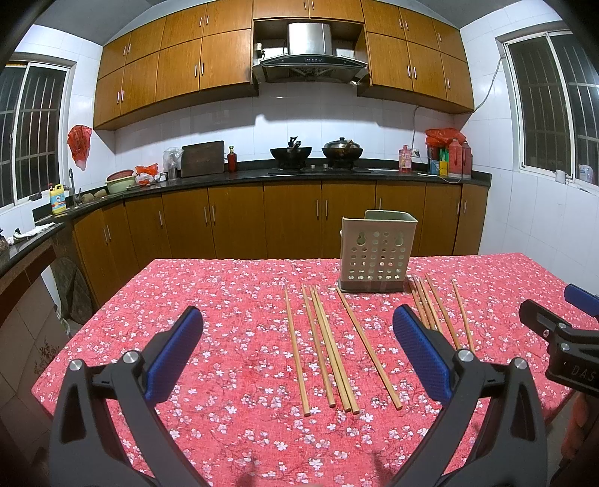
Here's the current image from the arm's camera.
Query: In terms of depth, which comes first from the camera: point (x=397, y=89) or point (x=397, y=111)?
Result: point (x=397, y=89)
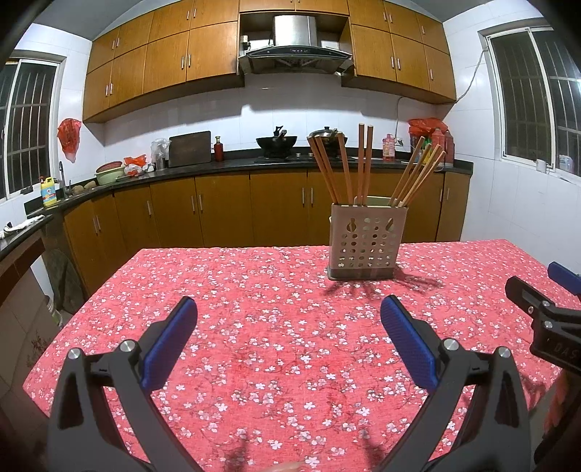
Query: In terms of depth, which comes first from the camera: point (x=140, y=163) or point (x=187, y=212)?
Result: point (x=187, y=212)
